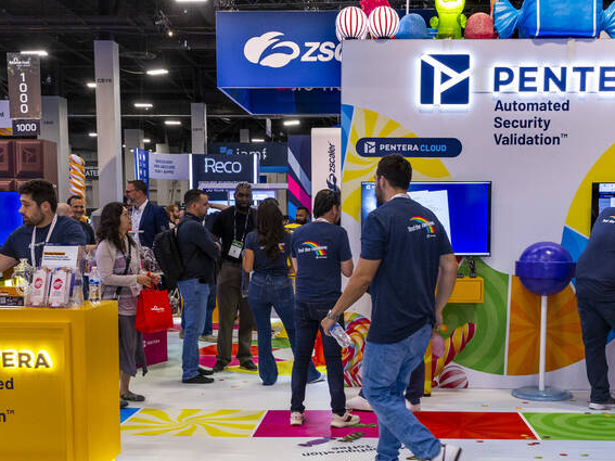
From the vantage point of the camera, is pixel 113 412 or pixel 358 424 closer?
pixel 113 412

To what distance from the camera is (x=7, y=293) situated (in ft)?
11.6

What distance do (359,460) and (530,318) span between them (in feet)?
7.33

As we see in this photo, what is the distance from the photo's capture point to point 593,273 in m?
4.81

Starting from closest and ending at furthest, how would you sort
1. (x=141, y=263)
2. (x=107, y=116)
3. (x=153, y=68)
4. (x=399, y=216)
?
1. (x=399, y=216)
2. (x=141, y=263)
3. (x=107, y=116)
4. (x=153, y=68)

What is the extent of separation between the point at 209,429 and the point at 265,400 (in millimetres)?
786

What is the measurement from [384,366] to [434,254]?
572mm

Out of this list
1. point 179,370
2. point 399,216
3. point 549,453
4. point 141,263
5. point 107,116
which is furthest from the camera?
point 107,116

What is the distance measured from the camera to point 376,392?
3.32m

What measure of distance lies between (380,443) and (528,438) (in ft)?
3.88

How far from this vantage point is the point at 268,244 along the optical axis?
17.2 ft

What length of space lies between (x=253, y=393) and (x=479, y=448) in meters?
2.07

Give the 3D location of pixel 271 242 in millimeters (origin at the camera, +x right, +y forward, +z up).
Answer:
(-249, 5227, -91)

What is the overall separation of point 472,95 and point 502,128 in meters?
0.34

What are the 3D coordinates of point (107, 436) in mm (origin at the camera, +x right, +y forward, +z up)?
(-1010, 3719, -1053)

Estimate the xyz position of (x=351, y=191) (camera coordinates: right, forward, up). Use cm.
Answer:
(35, 552, 29)

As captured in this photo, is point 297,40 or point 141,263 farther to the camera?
point 297,40

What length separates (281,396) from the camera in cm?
544

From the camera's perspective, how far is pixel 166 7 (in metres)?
15.3

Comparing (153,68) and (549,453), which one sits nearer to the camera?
(549,453)

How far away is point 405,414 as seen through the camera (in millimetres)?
3308

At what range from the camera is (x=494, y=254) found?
18.1 feet

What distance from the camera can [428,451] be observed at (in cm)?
324
